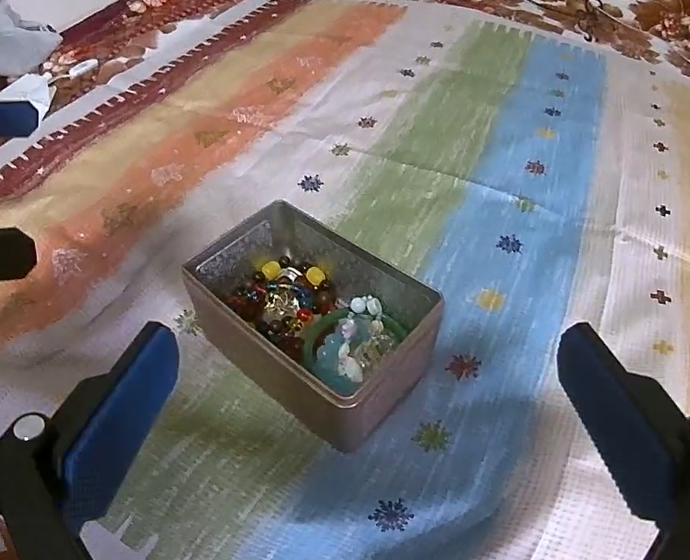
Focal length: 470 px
From the camera's point of view, which is nearer: the open metal tin near (256, 342) or the spot at pixel (632, 282)? Use a full sentence.

Between the spot at pixel (632, 282) and the open metal tin near (256, 342), the nearer to the camera turns out to be the open metal tin near (256, 342).

From the camera's point of view, which is nearer: the spot at pixel (275, 14) or the spot at pixel (622, 144)? Use a full sentence.

Between the spot at pixel (622, 144) and the spot at pixel (275, 14), the nearer to the camera turns out to be the spot at pixel (622, 144).

From the camera's point of view, which is nearer: the spot at pixel (687, 297) or the spot at pixel (600, 421)? Use a full sentence.

Between the spot at pixel (600, 421) and the spot at pixel (687, 297), the nearer to the camera turns out to be the spot at pixel (600, 421).

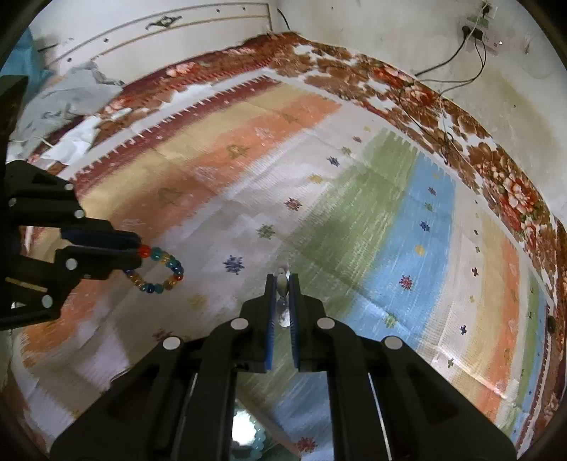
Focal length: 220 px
From the camera's point of view, which is nearer: the spot at pixel (359, 270) or the spot at pixel (319, 203)? Use a full sentence.

Between the spot at pixel (319, 203) and the spot at pixel (359, 270), the nearer to the camera turns out to be the spot at pixel (359, 270).

From the camera's point of view, which is nearer: the spot at pixel (223, 221) or the spot at pixel (260, 389)? Use a full sentence.

Between the spot at pixel (260, 389) and the spot at pixel (223, 221), the nearer to the camera turns out to be the spot at pixel (260, 389).

From the camera's point of view, which is nearer: the spot at pixel (132, 314) or the spot at pixel (186, 163)? Use a full sentence.

Between the spot at pixel (186, 163) and the spot at pixel (132, 314), the nearer to the camera turns out to be the spot at pixel (132, 314).

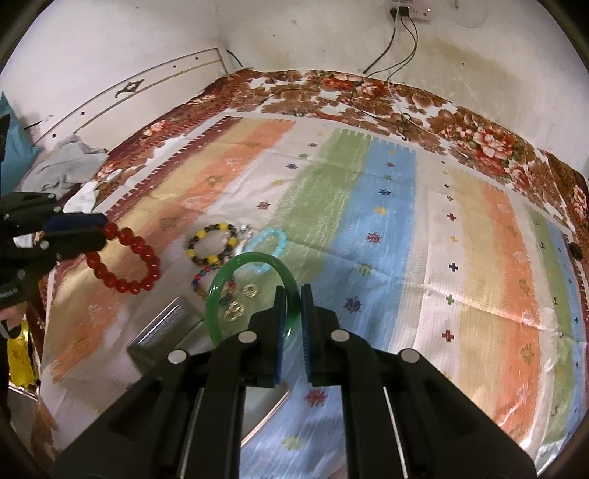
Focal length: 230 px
From the camera's point of view, which is nearer: the spot at pixel (229, 120) or the spot at pixel (357, 222)? Use a full sentence.

Between the spot at pixel (357, 222) and the spot at pixel (229, 120), the nearer to the camera turns out to be the spot at pixel (357, 222).

From the camera's point of view, which is nearer: the spot at pixel (337, 143) or the spot at pixel (214, 99)? Use a full sentence.

Between the spot at pixel (214, 99) and the spot at pixel (337, 143), the nearer to the camera turns out to be the spot at pixel (337, 143).

From the camera's point of view, which is nearer: the spot at pixel (275, 311) or the spot at pixel (148, 313)? Use a full sentence.

Between the spot at pixel (148, 313) and the spot at pixel (275, 311), the nearer to the camera turns out to be the spot at pixel (275, 311).

